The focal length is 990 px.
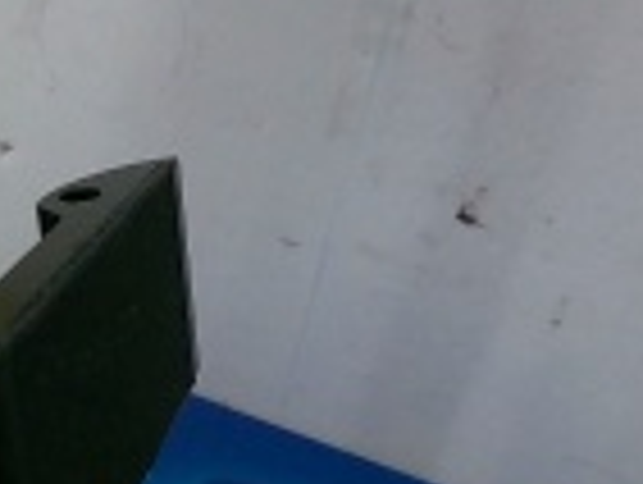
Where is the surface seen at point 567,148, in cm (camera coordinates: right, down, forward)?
(7.5, -2.8, 29.1)

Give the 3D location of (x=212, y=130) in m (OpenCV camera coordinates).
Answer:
(-0.033, -0.036, 0.322)

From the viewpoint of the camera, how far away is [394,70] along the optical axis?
0.302 meters

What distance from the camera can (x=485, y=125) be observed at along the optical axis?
0.975ft

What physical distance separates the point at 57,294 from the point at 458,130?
0.231 meters

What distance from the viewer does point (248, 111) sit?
318 millimetres

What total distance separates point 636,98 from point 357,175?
0.089 m

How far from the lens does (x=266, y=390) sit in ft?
1.084

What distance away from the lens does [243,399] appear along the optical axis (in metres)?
0.333

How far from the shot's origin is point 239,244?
325 mm

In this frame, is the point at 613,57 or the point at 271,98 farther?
the point at 271,98

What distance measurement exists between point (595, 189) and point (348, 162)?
0.077 m

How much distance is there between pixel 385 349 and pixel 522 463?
0.056 metres

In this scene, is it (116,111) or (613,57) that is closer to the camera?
(613,57)

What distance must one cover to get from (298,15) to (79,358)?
237mm

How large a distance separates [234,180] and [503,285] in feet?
0.301

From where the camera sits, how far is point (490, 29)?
0.959ft

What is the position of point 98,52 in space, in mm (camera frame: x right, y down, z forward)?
(-70, -61, 329)

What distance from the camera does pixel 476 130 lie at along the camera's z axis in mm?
298

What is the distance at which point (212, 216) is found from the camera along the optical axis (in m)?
0.327
